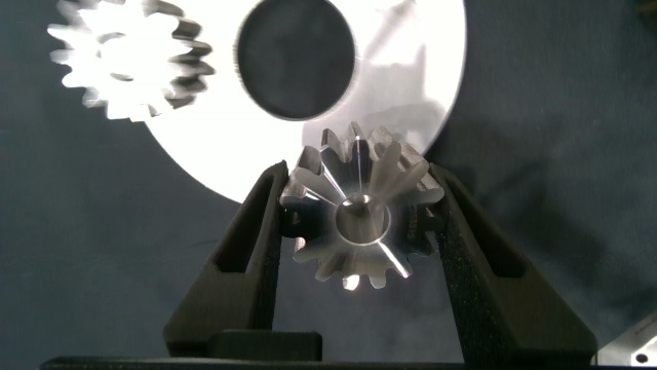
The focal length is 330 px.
### The white disc plate located at (412, 62) closer than the spot at pixel (311, 337)?
Nope

### The spot at pixel (317, 140) closer than the larger gear located at (361, 222)?
Nope

### The spot at pixel (352, 322) closer than the spot at pixel (92, 183)?
Nope

### The spot at pixel (630, 174) closer than the spot at pixel (584, 295)?
Yep

### What's the camera's distance to the spot at pixel (300, 355) (metres)? Round it.
0.06 meters

### Distance, the larger gear located at (361, 222) to the white disc plate located at (412, 62) (metres)? Round it.
0.08 meters

